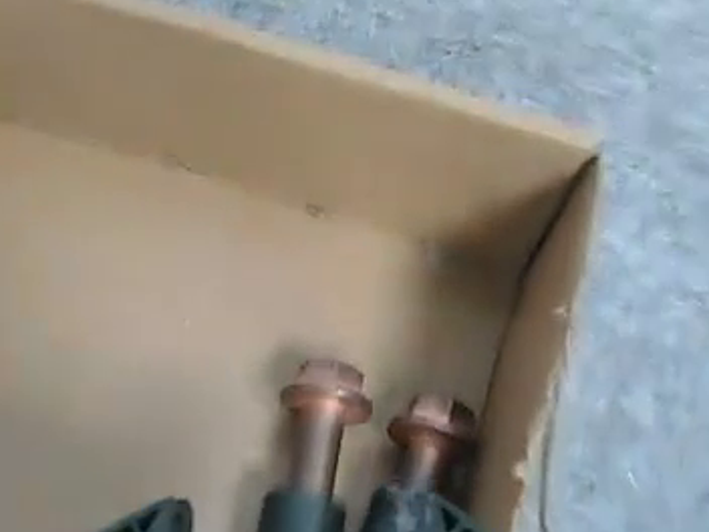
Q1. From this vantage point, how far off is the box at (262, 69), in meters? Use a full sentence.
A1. The depth of the box at (262, 69) is 0.201m.

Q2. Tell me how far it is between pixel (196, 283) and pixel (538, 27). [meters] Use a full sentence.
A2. A string stretched from pixel (196, 283) to pixel (538, 27) would measure 0.130m.

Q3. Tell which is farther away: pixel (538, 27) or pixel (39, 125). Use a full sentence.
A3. In terms of distance to the camera, between pixel (538, 27) and pixel (39, 125) the larger belongs to pixel (538, 27).

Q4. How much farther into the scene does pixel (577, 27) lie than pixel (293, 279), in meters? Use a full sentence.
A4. The depth of pixel (577, 27) exceeds that of pixel (293, 279) by 0.055m.

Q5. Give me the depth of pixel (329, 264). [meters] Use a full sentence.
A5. The distance between the lens and pixel (329, 264) is 0.229m.

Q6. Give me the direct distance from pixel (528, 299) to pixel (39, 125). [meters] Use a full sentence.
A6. distance from pixel (528, 299) to pixel (39, 125) is roughly 0.133m

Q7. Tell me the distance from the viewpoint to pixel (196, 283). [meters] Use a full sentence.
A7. Relative to the camera, pixel (196, 283) sits at a depth of 0.223m.

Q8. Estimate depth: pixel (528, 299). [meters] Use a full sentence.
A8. From the lens, pixel (528, 299) is about 0.211m away.

